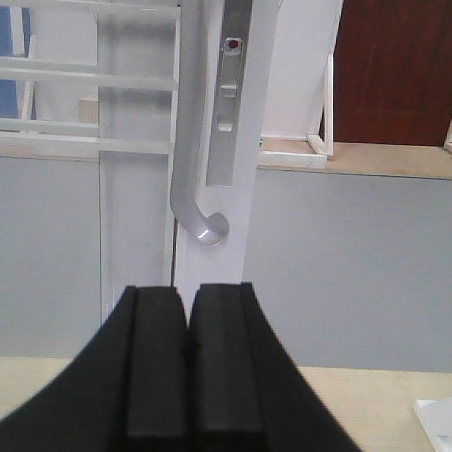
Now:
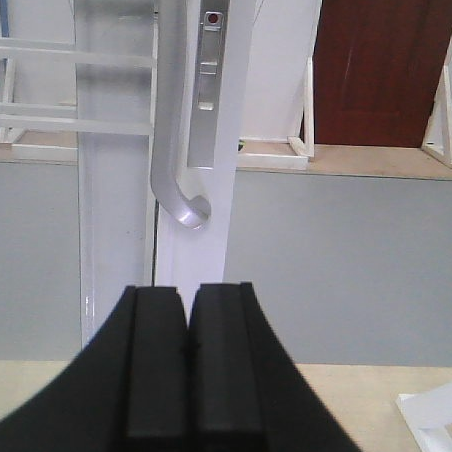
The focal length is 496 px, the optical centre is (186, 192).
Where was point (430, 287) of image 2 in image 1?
[450, 291]
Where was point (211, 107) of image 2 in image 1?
[230, 128]
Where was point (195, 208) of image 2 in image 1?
[213, 226]
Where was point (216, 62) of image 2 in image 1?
[235, 85]
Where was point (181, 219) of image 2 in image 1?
[199, 236]
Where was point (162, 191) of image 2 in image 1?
[180, 210]
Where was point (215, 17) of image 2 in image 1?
[235, 43]
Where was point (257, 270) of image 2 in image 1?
[274, 271]
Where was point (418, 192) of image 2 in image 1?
[439, 193]
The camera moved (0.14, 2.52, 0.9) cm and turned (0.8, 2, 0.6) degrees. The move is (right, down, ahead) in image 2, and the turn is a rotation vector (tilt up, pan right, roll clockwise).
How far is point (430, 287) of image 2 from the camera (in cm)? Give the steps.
Match in image 1: (450, 291)
Lens distortion: small
With the camera's turn undone = (450, 291) rotated by (-0.8, -2, -0.6) degrees = (430, 294)
Disparity in y = 294 - 287 = 7 px, too small to triangulate
Depth by eye ≈ 176.2 cm
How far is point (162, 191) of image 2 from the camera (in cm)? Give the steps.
Match in image 1: (180, 210)
Lens distortion: small
With the camera's turn undone = (180, 210) rotated by (-0.8, -2, -0.6) degrees = (163, 217)
Disparity in y = 217 - 191 = 26 px
Pixels from centre = 217 - 192 = 25 px
Depth = (focal length · move down - pixels from centre · move ahead) / disparity = (496 · 2.52 - 25 · 0.9) / 26 = (1249.92 - 22.5) / 26 = 1227.42 / 26 = 47.2 cm
